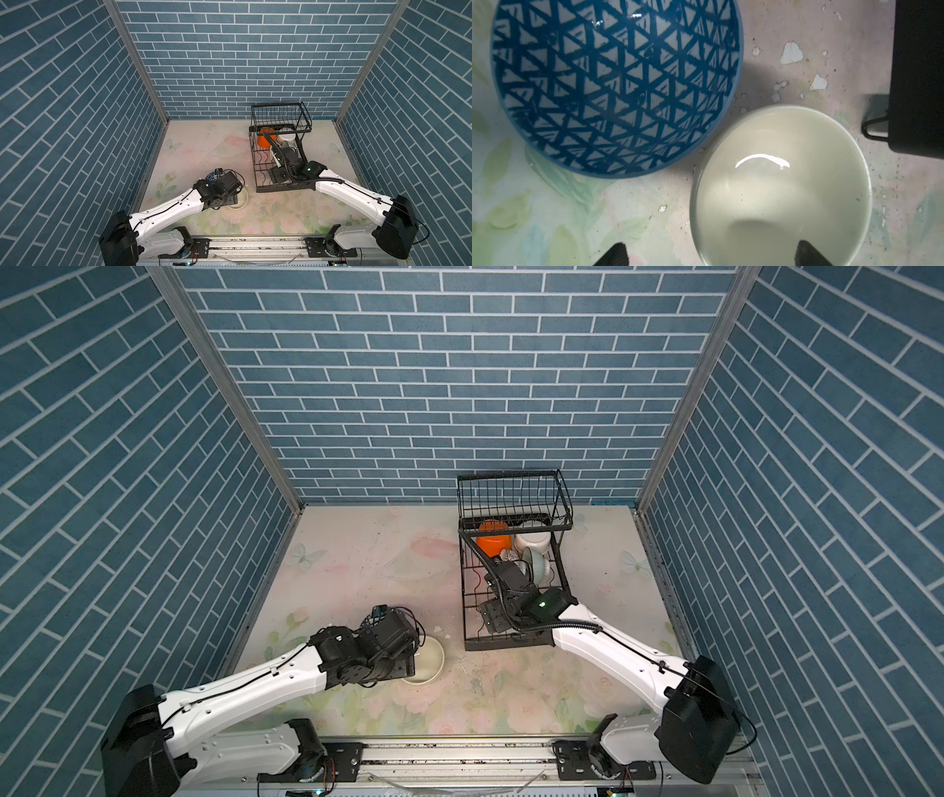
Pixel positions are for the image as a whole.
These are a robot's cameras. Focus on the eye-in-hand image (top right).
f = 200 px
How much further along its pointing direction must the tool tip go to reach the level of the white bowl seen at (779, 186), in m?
0.081 m
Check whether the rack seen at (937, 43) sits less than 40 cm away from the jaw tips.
Yes
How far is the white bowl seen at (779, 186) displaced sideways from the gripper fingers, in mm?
62 mm right
